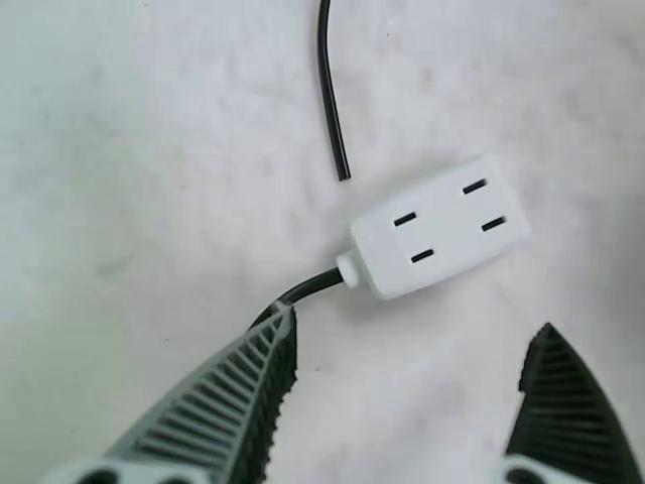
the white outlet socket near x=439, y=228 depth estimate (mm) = 131
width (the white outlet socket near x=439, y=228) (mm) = 29
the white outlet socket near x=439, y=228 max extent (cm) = 5.5
